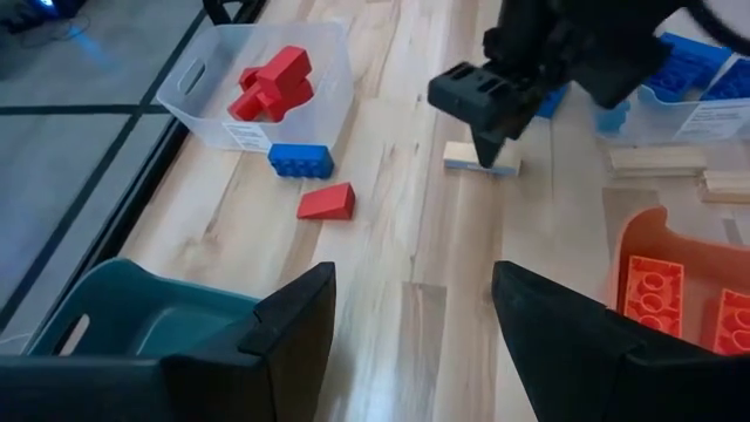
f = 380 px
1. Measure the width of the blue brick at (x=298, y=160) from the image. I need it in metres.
0.03 m
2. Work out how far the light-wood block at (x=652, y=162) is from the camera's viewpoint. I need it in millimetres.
341 mm
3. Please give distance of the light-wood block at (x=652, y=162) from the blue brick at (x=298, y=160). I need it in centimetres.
34 cm
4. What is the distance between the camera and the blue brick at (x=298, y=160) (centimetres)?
40 cm
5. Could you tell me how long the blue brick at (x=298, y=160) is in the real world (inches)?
3 in
